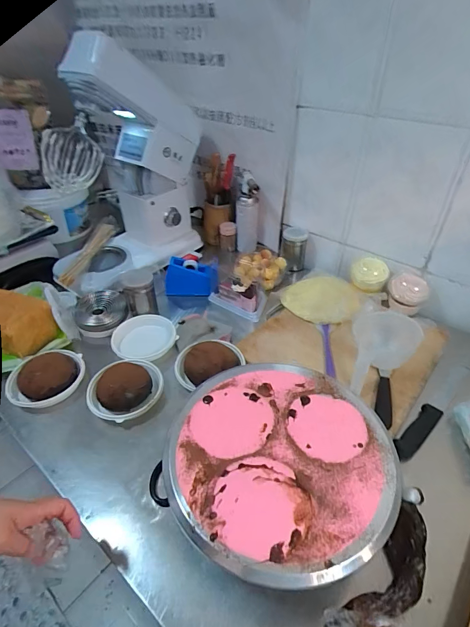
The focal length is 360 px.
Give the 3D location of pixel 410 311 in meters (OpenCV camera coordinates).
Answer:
(0.400, -0.005, 0.807)

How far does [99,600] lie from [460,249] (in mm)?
1339

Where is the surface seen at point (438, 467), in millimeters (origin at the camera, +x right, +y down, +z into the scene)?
(328, 249, 573)

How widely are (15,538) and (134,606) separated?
898 mm

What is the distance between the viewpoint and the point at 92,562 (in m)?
1.105

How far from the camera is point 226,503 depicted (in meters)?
0.404

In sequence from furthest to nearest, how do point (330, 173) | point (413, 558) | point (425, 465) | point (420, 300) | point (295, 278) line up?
point (295, 278), point (330, 173), point (420, 300), point (425, 465), point (413, 558)

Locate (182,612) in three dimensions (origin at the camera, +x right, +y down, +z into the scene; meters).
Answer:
(-0.064, 0.365, 0.434)

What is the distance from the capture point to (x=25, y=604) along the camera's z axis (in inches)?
40.27

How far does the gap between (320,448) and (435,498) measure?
0.245 m

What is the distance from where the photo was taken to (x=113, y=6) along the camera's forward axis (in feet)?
2.930

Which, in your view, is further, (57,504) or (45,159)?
(45,159)

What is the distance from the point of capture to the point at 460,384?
0.709 meters

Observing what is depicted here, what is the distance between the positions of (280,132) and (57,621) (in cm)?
145.8

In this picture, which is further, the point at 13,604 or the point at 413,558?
the point at 13,604

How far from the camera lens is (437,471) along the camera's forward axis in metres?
0.569

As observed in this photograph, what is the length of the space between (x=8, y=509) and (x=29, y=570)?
3.249ft

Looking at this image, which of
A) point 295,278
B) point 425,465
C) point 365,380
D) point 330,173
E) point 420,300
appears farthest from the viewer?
point 295,278

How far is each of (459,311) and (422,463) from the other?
0.395 metres

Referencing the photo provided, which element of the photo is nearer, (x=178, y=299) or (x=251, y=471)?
(x=251, y=471)

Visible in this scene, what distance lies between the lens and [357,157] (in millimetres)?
822

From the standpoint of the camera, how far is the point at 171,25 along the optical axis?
0.823 metres

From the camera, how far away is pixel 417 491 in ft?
1.654
